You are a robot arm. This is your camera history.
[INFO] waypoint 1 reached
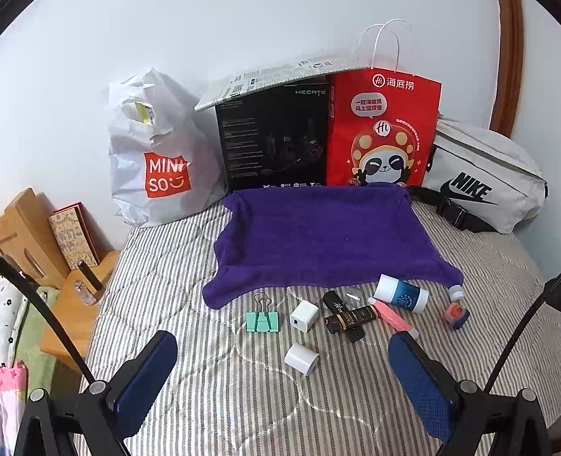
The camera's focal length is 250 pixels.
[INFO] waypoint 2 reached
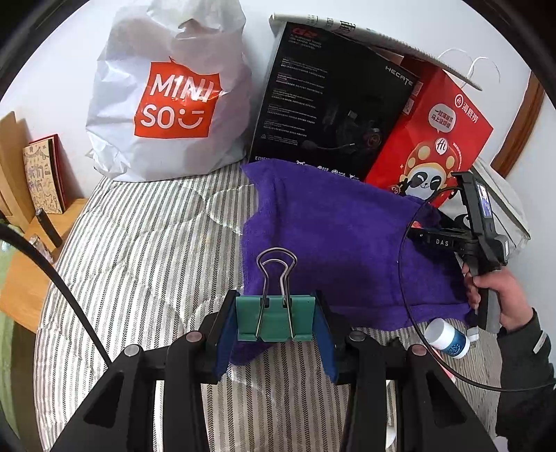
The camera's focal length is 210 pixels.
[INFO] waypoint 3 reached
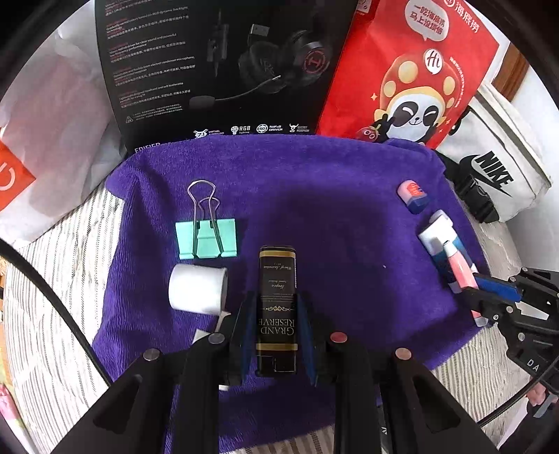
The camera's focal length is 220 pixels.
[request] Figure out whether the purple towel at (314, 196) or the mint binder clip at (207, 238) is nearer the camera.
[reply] the mint binder clip
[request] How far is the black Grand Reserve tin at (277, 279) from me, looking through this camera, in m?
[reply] 0.124 m
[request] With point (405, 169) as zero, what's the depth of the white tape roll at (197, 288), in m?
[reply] -0.100 m
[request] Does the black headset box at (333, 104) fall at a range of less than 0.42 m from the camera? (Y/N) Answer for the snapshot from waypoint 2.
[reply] Y
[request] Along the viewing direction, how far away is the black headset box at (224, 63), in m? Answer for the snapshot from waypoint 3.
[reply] 0.125 m
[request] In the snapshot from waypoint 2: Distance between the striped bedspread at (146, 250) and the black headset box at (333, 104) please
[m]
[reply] 0.299 m
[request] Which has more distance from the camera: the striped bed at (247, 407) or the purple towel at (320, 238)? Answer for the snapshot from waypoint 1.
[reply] the purple towel
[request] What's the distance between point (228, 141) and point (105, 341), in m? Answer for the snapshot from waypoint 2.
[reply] 0.273 m
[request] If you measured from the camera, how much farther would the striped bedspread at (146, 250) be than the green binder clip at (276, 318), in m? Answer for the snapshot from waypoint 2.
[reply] 0.087 m
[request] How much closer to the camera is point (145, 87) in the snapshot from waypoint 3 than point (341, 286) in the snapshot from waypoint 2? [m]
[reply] 0.102 m
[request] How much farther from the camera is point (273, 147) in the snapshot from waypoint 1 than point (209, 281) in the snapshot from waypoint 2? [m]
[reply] 0.287 m
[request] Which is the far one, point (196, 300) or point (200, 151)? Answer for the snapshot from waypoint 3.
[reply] point (200, 151)
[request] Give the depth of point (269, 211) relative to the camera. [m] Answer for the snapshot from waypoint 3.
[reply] 0.172 m
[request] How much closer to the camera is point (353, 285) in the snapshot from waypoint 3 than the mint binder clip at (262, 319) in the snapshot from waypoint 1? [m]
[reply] 0.162 m
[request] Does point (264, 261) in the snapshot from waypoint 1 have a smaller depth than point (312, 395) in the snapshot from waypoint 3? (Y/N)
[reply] N
